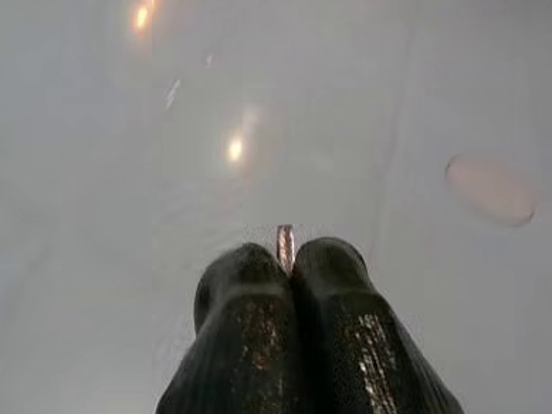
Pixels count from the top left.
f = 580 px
true distance pixel (308, 64) to pixel (325, 102):
4.4 cm
true distance pixel (58, 312) to pixel (71, 353):
1.7 cm
true distance pixel (149, 126) to pixel (78, 216):
7.1 cm
depth to pixel (71, 353):
17.5 cm
depth of pixel (149, 126):
27.3 cm
